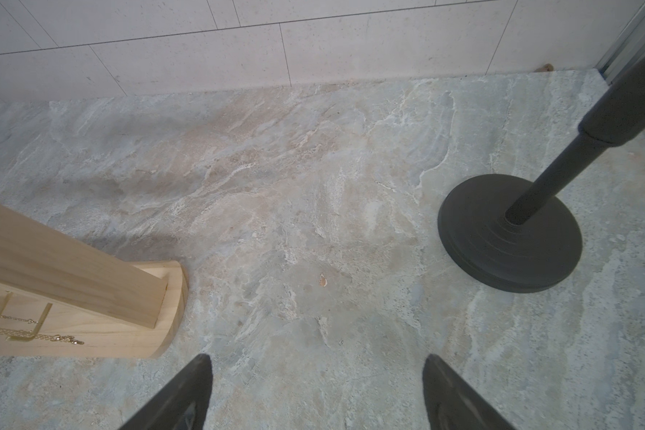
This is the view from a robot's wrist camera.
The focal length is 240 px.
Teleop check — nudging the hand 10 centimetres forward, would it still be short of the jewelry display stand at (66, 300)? no
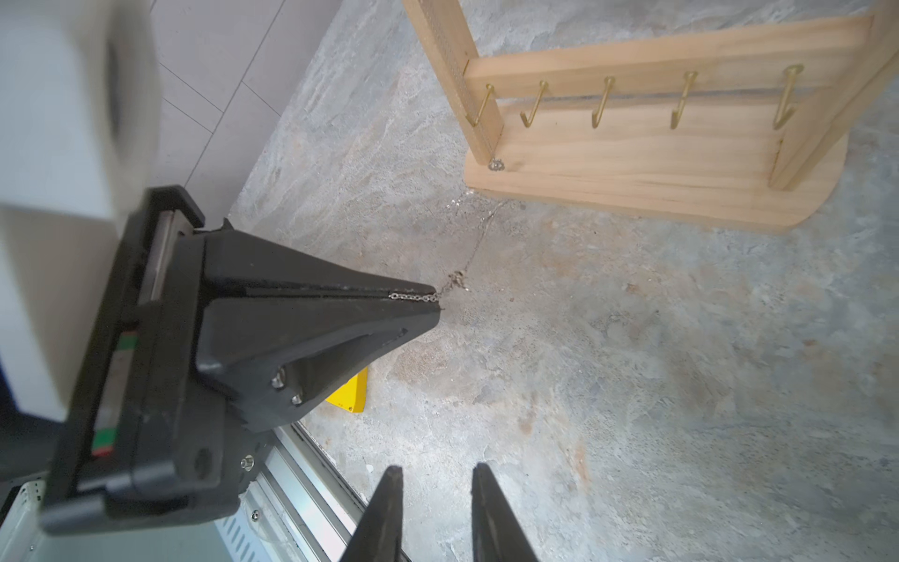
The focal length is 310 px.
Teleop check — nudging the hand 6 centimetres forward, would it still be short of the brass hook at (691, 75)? yes
